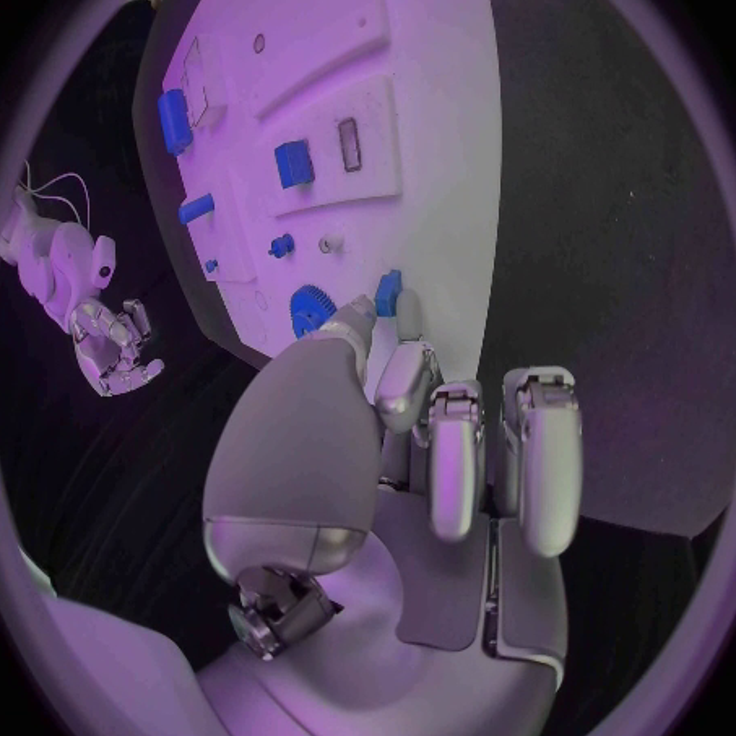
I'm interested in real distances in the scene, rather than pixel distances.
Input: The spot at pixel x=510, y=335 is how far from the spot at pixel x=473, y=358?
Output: 29 millimetres
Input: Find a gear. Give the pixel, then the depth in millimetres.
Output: x=311, y=311, 186 millimetres
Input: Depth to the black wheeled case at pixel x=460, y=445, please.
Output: This photo doesn't show any black wheeled case.
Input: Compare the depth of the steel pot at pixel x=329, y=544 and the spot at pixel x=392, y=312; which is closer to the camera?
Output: I'd need a view that shows the steel pot, and this one doesn't.
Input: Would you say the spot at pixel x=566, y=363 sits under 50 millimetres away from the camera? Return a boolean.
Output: false
